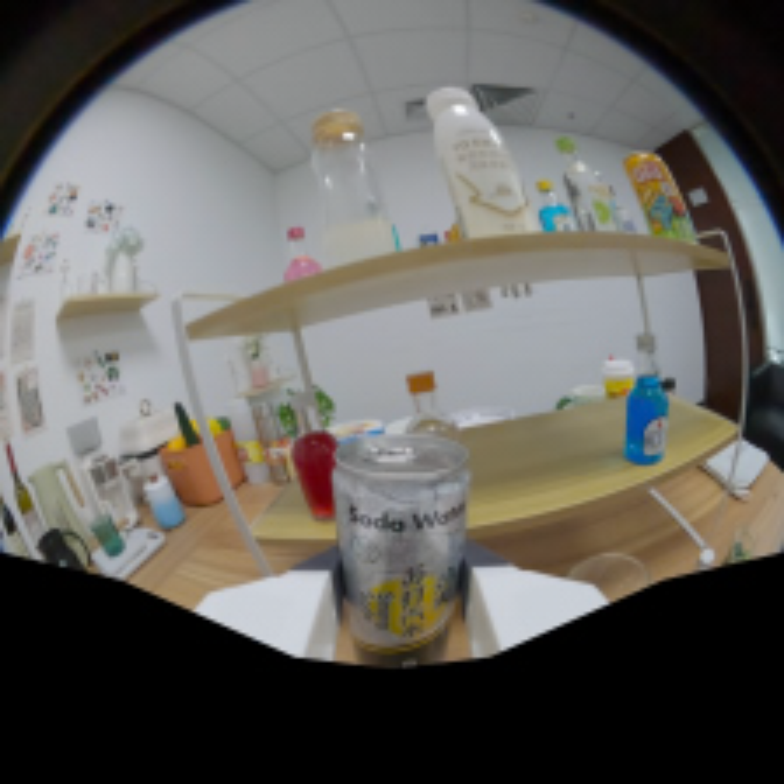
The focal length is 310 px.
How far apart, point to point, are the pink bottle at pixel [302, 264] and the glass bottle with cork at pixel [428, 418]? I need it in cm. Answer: Approx. 21.0 centimetres.
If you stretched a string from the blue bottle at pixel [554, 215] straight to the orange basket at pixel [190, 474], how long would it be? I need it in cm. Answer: Approx. 79.2 centimetres.
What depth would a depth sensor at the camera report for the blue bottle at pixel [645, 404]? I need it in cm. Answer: Approx. 16.5 centimetres.
